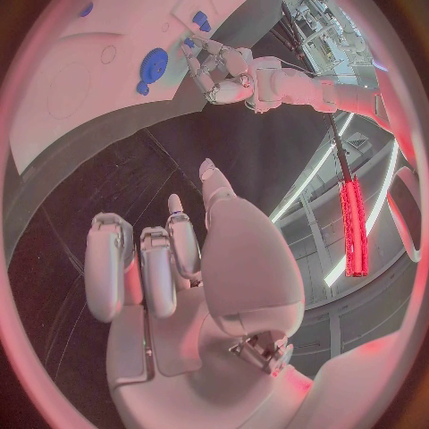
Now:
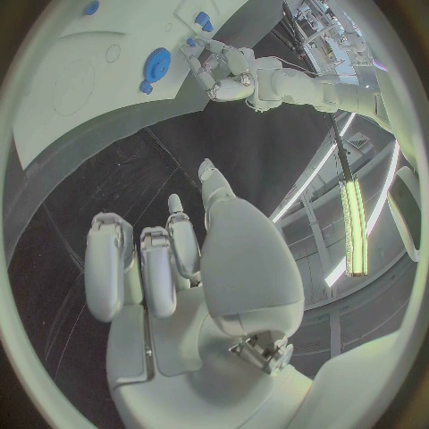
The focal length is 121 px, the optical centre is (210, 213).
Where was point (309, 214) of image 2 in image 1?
[308, 213]
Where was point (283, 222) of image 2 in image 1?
[282, 222]
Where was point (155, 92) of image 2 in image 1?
[152, 93]
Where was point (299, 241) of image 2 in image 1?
[299, 241]
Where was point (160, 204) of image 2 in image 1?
[159, 204]
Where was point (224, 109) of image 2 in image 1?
[223, 109]
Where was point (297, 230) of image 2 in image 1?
[296, 229]
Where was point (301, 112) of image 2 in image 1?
[300, 112]
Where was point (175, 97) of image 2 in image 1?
[173, 98]
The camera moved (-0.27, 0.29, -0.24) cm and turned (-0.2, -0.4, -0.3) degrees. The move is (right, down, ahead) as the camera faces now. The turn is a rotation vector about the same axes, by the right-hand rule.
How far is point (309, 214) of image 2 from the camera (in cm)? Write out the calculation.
Match in image 1: (308, 213)
Lens distortion: too large to triangulate
Depth ~ 192.5 cm
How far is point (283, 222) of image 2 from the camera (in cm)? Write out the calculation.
Match in image 1: (282, 222)
Lens distortion: too large to triangulate
Depth ~ 265.5 cm
